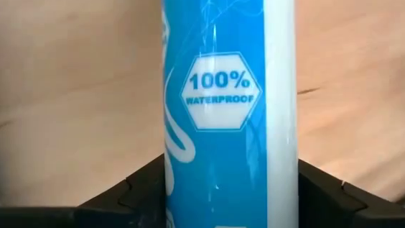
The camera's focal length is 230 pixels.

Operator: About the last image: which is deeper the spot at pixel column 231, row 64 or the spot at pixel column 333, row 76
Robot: spot at pixel column 333, row 76
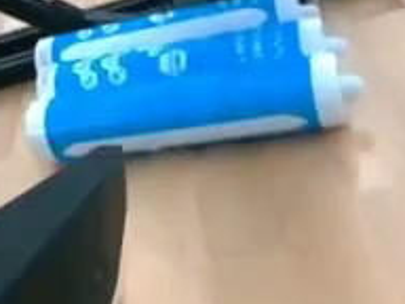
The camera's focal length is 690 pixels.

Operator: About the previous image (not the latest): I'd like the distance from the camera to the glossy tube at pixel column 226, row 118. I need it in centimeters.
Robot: 6.4
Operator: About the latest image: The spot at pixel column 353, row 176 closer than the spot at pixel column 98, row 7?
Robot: yep
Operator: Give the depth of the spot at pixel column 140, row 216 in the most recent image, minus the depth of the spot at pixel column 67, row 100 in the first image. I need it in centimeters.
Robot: 30.8
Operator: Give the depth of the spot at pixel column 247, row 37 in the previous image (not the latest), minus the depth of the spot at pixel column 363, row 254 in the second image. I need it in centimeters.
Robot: -30.0
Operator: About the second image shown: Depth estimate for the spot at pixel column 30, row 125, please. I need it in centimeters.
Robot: 47.6
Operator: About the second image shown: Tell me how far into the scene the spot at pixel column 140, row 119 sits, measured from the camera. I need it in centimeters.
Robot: 45.8
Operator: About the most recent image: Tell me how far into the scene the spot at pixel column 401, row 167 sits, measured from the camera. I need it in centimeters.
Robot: 40.4
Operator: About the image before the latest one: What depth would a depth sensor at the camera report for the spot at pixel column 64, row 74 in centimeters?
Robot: 12.4
